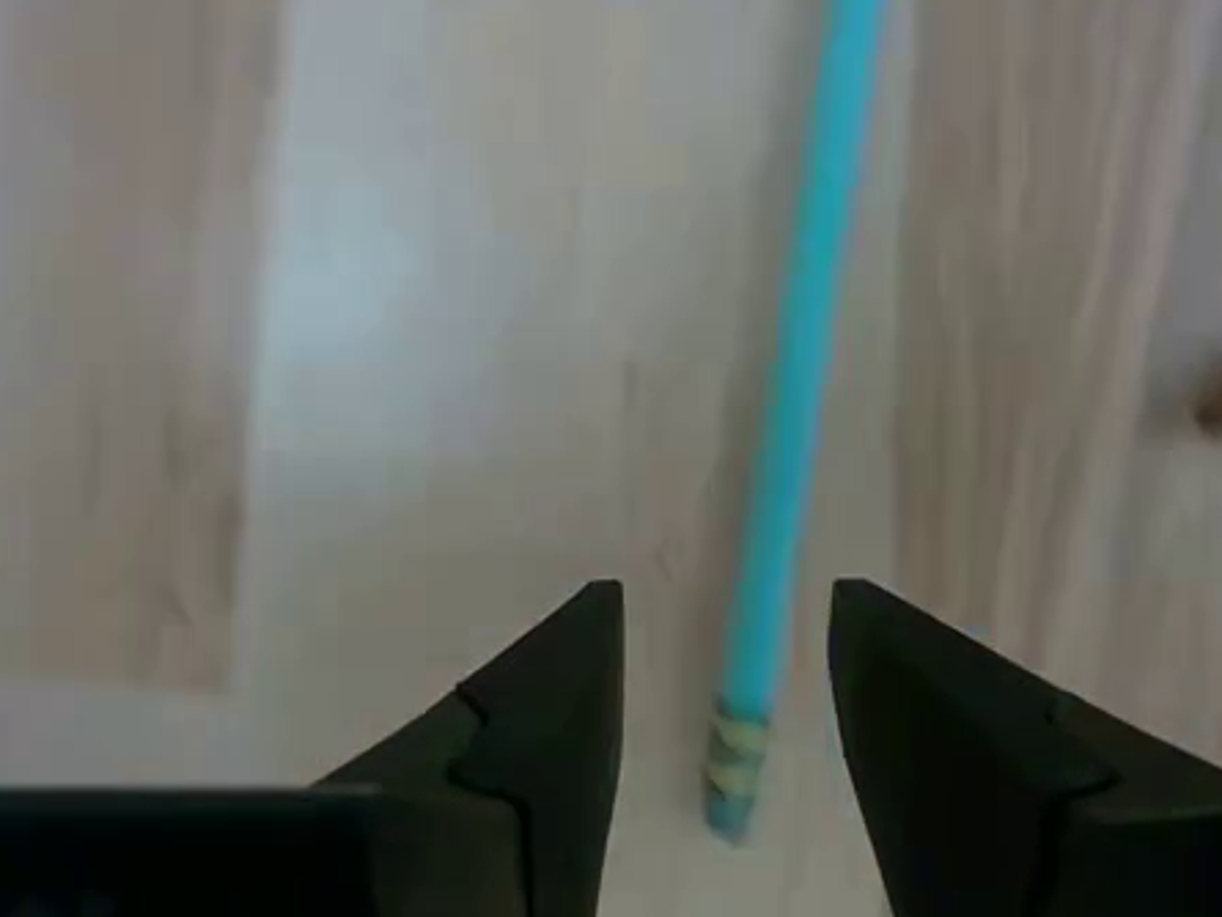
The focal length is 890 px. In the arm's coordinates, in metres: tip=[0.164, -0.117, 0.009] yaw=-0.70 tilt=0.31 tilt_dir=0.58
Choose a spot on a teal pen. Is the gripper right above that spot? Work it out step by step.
Teal pen: pixel (759, 630)
Going straight down, the gripper lands at: (710, 596)
Gap right in the picture ≈ 0.007 m
Gap up in the picture ≈ -0.005 m
Picture right, in the arm's axes = (cos(yaw), sin(yaw)) = (cos(-0.70), sin(-0.70)) = (0.765, -0.644)
Picture up, in the arm's axes = (-sin(yaw), cos(yaw)) = (0.644, 0.765)
Move = gap right × picture right + gap up × picture up = 0.007 × (0.765, -0.644) + (-0.005) × (0.644, 0.765) = (0.002, -0.008) m
Goal = tip + move = (0.164, -0.117) + (0.002, -0.008) = (0.166, -0.125) m
Distance to move = √(0.002² + (-0.008)²) = 0.008 m
Lined up (within 0.02 m)? 0.008 < 0.02, so yes
